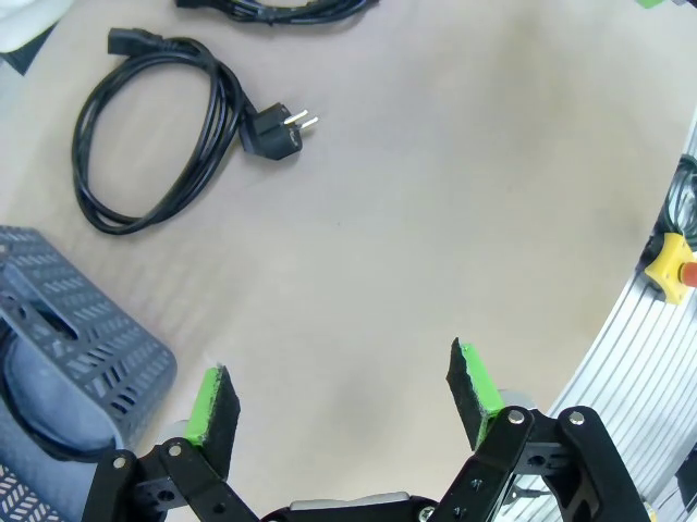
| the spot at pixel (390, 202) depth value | 291mm |
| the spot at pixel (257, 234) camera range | 287mm |
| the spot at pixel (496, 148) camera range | 292mm |
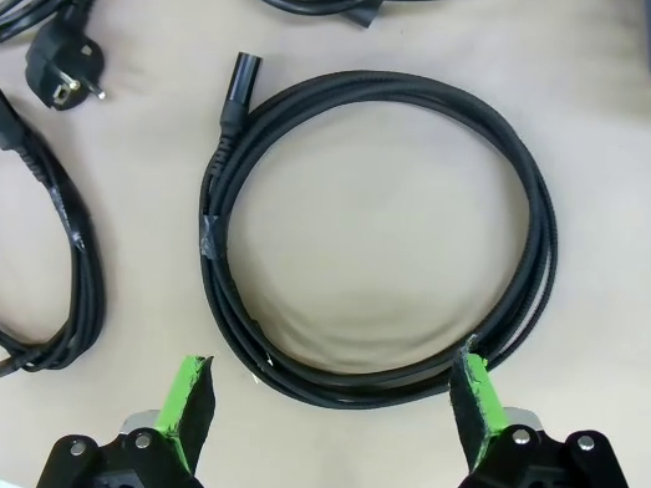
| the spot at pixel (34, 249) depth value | 227mm |
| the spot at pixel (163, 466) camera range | 88mm |
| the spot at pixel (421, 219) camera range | 204mm |
